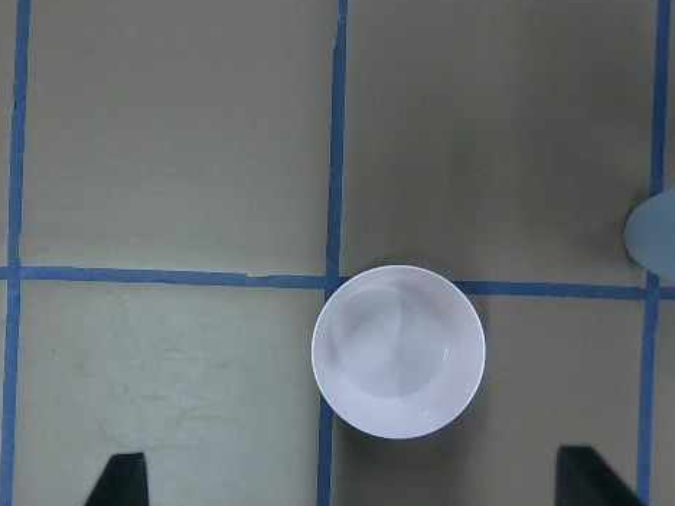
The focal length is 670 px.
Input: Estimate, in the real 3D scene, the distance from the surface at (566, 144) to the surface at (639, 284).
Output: 11.8 cm
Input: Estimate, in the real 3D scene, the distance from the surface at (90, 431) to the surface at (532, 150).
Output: 39.2 cm
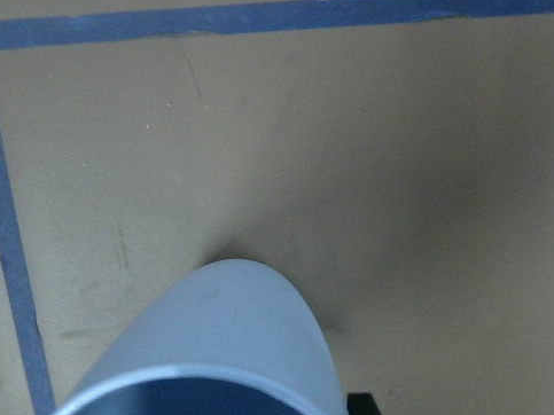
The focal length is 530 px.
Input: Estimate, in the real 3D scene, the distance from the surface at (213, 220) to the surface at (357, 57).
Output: 8.2 cm
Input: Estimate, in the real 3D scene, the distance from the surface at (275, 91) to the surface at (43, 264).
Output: 11.5 cm
